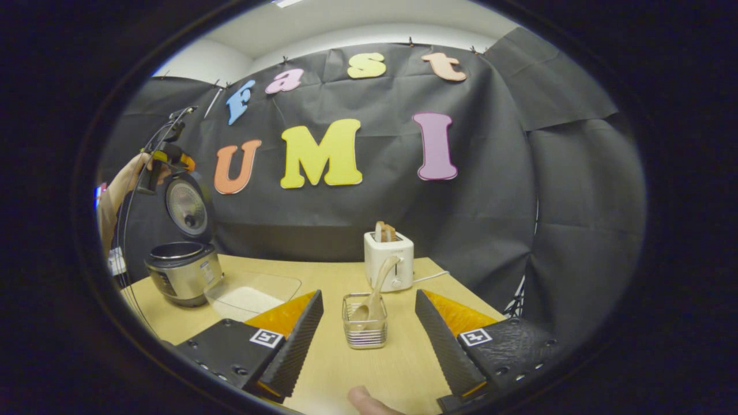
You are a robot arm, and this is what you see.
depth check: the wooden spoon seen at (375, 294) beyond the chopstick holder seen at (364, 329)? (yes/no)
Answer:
Yes
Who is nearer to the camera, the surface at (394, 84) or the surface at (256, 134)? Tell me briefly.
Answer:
The surface at (394, 84) is in front.
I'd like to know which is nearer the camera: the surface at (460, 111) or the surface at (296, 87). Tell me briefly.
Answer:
That would be the surface at (460, 111).
